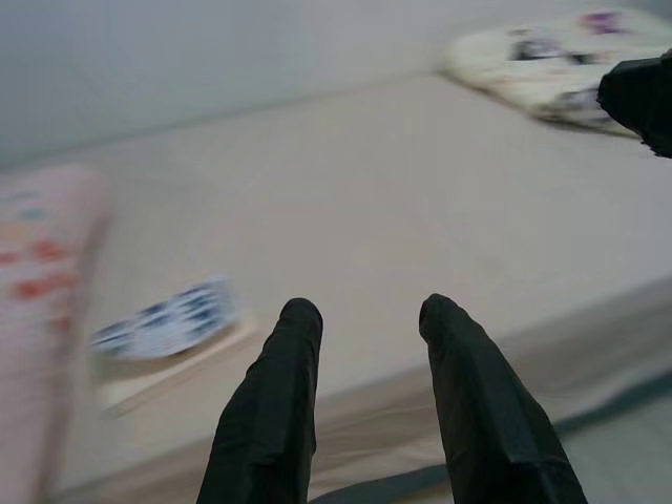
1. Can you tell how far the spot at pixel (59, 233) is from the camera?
Somewhere near 25.1 in.
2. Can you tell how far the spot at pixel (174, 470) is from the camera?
Somewhere near 18.6 in.
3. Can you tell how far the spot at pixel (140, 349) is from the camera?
Somewhere near 21.6 in.
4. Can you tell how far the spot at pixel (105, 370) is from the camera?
Somewhere near 21.6 in.
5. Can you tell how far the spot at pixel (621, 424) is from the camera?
Somewhere near 33.8 in.
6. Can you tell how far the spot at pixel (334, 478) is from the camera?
Somewhere near 21.8 in.
